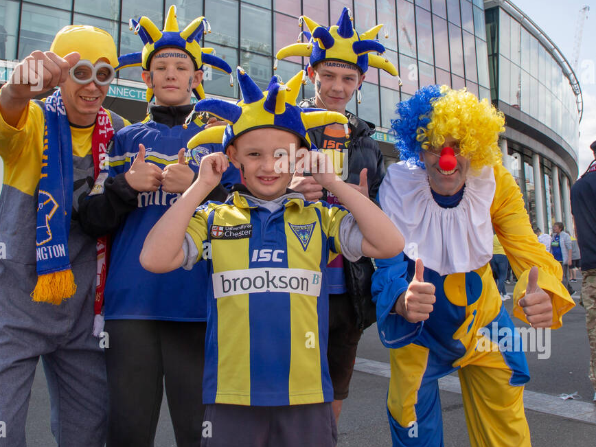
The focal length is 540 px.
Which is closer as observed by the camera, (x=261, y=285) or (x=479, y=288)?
(x=261, y=285)

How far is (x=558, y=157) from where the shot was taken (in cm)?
3988

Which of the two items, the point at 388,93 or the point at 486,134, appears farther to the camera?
the point at 388,93

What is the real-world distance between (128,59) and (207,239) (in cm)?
131

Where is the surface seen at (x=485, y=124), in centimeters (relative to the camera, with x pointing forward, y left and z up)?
(228, -81, 42)

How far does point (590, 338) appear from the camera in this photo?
14.4 ft

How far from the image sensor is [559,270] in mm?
2335

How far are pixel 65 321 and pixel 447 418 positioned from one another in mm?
2817

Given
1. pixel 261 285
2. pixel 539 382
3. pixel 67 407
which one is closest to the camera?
pixel 261 285

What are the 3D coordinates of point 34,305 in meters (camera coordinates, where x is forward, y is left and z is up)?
(2.11, 1.00, -0.31)

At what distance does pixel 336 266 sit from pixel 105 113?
1.26 metres

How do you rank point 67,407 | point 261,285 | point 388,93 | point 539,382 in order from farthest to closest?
point 388,93, point 539,382, point 67,407, point 261,285

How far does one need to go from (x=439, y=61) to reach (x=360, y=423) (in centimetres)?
2330

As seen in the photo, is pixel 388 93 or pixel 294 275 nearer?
pixel 294 275

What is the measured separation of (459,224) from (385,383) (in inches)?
121

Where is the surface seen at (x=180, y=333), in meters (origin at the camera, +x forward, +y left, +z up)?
(2.28, 0.48, -0.45)

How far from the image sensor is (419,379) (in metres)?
2.28

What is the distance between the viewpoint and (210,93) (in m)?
16.6

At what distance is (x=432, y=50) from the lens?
2421 centimetres

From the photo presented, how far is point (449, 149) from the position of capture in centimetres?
224

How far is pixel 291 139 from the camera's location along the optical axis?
1957 mm

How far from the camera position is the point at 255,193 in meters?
2.03

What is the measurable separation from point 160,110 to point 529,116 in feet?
110
